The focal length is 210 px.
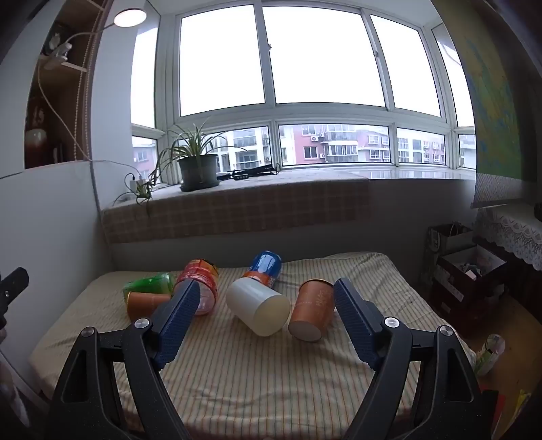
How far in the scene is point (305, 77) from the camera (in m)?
1.133

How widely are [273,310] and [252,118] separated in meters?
1.205

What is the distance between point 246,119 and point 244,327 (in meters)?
1.209

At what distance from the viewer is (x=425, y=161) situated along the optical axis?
1.274 metres

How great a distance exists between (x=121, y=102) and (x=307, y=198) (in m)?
0.910

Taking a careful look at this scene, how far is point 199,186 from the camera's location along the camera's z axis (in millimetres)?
673

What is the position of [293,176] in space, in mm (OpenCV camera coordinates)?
(91, -168, 711)

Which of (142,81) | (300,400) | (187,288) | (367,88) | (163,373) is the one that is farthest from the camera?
(367,88)

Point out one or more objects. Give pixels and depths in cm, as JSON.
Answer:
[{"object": "white cup", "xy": [257, 310], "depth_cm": 27.3}]

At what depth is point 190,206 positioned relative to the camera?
1.929ft

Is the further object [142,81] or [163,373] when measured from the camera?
[142,81]

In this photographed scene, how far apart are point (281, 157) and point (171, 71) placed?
3.298ft

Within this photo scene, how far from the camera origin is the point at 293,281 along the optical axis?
0.439m

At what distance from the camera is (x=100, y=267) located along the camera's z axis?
0.566 metres

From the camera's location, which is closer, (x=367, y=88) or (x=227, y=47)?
(x=227, y=47)

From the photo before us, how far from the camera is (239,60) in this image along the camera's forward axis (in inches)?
42.10

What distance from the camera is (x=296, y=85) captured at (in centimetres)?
115.3

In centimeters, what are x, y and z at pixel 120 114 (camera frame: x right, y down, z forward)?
(-65.1, -49.1, 66.0)
